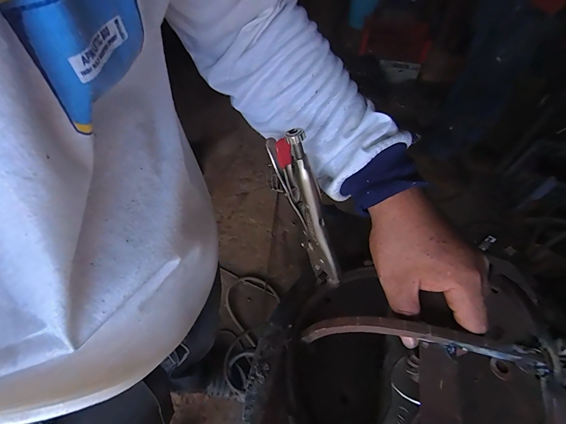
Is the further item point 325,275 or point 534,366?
point 325,275

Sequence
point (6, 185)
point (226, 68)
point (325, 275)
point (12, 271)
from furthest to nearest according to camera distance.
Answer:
point (325, 275) → point (226, 68) → point (12, 271) → point (6, 185)

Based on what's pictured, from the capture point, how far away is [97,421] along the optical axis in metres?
0.368

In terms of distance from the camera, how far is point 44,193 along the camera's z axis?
145mm

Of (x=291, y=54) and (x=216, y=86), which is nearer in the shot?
(x=291, y=54)

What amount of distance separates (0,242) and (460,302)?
0.289m

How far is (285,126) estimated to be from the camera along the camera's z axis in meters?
0.297

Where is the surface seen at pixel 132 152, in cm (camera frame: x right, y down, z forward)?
(-9.9, -3.9, 21.4)

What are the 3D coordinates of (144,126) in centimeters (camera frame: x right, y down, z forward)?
(-9.8, -6.0, 22.9)

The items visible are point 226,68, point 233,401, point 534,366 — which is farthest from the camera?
point 233,401

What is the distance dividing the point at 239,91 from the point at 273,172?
1.345 metres

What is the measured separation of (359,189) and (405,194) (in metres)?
0.043

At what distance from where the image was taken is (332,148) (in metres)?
0.275

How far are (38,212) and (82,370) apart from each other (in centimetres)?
14.2

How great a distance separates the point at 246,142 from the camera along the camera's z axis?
1.789 meters

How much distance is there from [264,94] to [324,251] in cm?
15.6

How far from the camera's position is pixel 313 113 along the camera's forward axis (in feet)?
0.919

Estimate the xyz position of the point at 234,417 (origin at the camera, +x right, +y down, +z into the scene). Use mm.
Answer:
(-150, 634, 1002)

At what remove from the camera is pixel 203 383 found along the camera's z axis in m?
0.994

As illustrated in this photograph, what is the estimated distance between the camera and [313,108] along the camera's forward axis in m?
0.279

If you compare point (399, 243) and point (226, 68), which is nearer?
point (399, 243)

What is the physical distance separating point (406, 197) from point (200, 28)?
0.720 feet

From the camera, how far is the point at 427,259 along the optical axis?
9.72 inches
